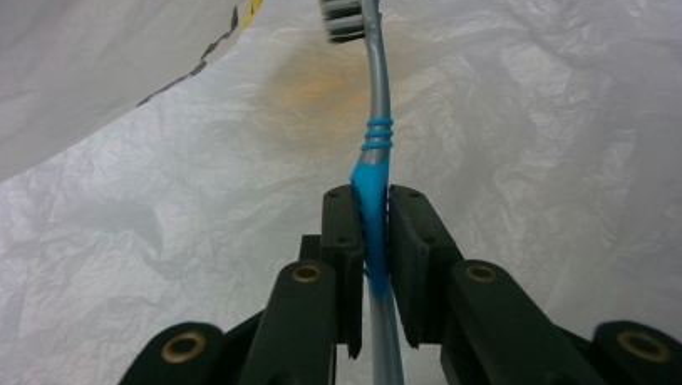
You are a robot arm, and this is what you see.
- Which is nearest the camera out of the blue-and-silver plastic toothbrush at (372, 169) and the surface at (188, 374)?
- the surface at (188, 374)
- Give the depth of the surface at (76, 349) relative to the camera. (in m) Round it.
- 0.16 meters
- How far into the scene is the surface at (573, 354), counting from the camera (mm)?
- 48 millimeters
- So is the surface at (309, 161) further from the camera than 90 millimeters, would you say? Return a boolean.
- true
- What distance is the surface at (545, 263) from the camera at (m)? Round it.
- 0.16 meters
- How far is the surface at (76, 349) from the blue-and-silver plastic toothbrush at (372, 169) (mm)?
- 166 millimeters
